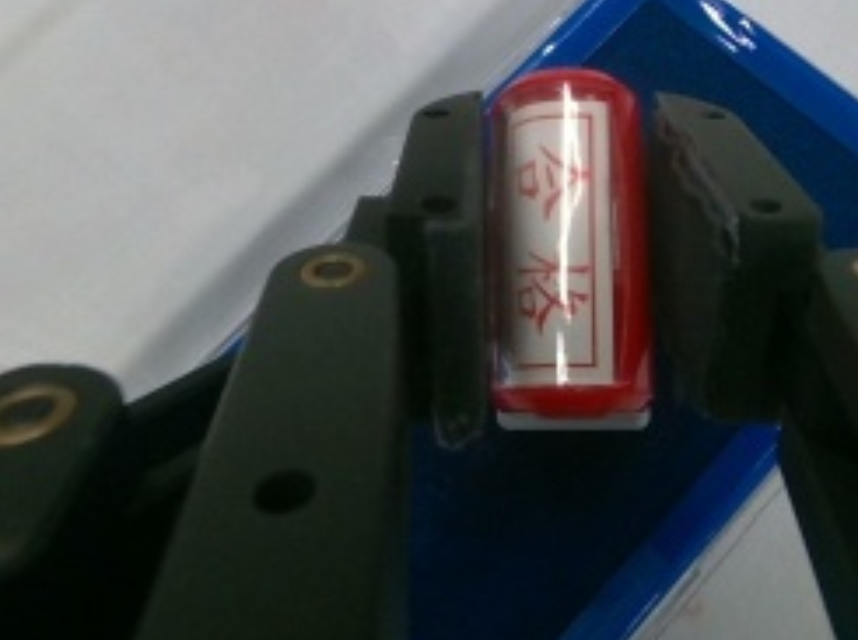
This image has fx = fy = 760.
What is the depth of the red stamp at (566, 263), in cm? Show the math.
True size: about 4.9 cm
Endpoints: (559, 72), (573, 428)
Size in pixels = sqrt((573 - 559)^2 + (428 - 72)^2) = 356 px
Distance = focal length * true size / size in pixels = 760 * 4.9 / 356 = 10.5 cm
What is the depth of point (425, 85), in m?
0.164
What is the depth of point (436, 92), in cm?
16.4
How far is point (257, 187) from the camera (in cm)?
16.0
